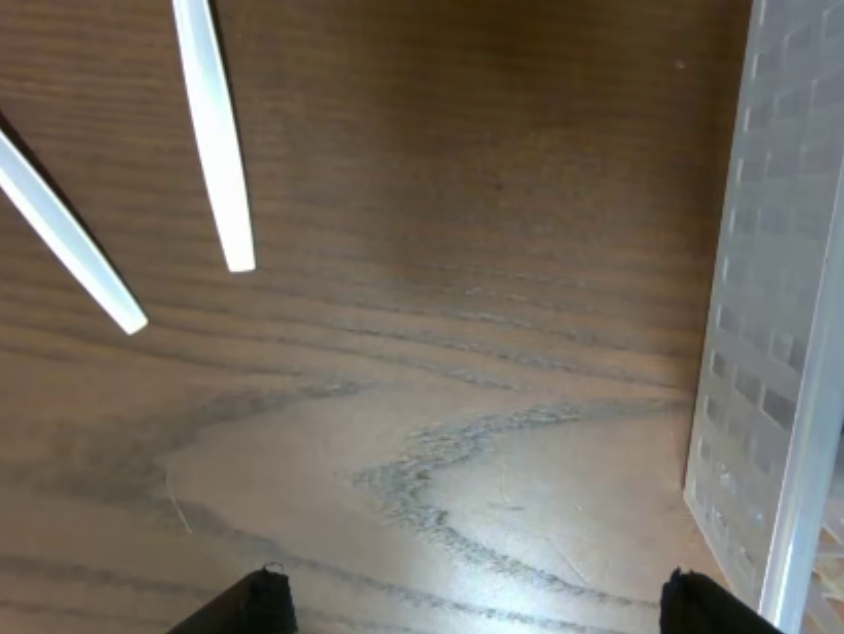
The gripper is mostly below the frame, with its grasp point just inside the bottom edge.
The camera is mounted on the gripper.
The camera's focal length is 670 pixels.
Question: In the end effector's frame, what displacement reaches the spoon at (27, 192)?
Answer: 12.8 centimetres left, 3.4 centimetres up and 12.5 centimetres forward.

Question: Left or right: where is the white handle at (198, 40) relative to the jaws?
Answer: Left.

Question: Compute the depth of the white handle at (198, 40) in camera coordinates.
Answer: 18.3 centimetres.

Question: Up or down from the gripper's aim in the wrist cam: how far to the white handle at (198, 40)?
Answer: 7.4 centimetres up.

